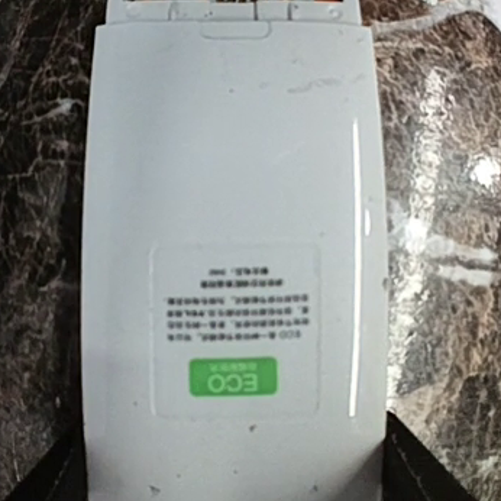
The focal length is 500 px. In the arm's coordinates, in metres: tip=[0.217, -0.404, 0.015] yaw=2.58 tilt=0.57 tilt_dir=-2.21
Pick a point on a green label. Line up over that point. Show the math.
Green label: at (230, 378)
Where the gripper would land: (235, 441)
Error right in the picture ≈ -0.001 m
Error up in the picture ≈ 0.018 m
Picture right, in the arm's axes = (cos(yaw), sin(yaw)) = (cos(2.58), sin(2.58)) = (-0.846, 0.533)
Picture up, in the arm's axes = (-sin(yaw), cos(yaw)) = (-0.533, -0.846)
Move = error right · picture right + error up · picture up = -0.001 · (-0.846, 0.533) + 0.018 · (-0.533, -0.846) = (-0.009, -0.016) m
Goal = tip + move = (0.217, -0.404) + (-0.009, -0.016) = (0.208, -0.420) m
Distance to move = √((-0.009)² + (-0.016)²) = 0.018 m
Lined up to begin with (within 0.02 m)? 0.018 < 0.02, so yes
